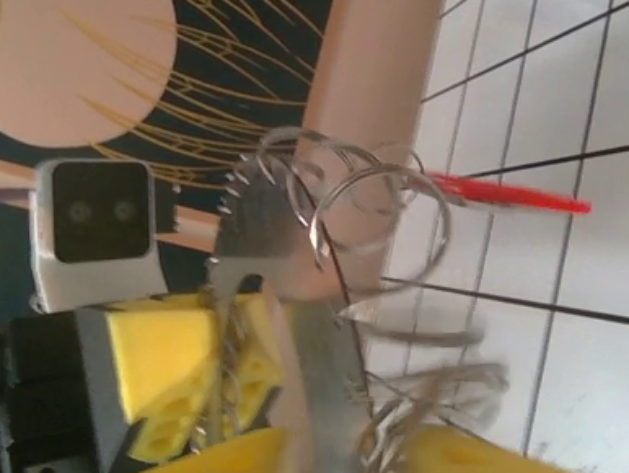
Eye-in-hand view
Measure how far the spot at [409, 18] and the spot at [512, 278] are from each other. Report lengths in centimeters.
Approximately 45.4 centimeters
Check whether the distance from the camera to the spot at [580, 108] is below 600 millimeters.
Yes
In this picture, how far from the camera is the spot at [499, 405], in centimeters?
Approximately 43.7 centimeters
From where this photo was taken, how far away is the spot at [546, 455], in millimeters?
Approximately 380 millimeters
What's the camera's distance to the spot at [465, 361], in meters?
Approximately 0.493 meters
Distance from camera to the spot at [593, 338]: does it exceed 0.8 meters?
No
